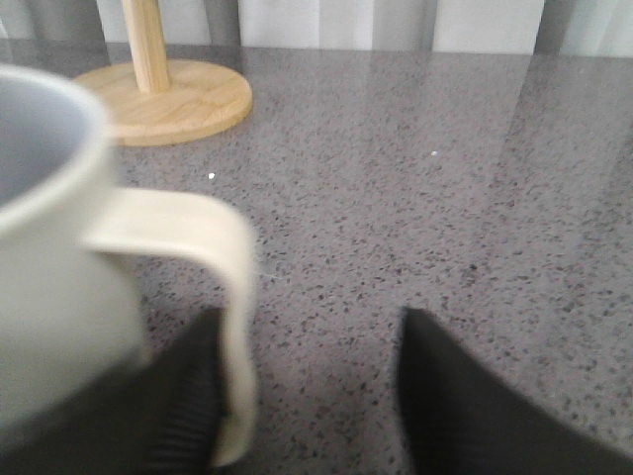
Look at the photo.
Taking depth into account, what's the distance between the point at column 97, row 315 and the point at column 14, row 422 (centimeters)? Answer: about 2.3 cm
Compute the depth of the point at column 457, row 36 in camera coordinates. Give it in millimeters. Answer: about 459 mm
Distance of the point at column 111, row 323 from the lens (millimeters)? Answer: about 108 mm
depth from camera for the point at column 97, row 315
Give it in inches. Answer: about 4.0 in
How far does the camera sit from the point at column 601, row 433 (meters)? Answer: about 0.150 m
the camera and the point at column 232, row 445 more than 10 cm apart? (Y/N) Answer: N
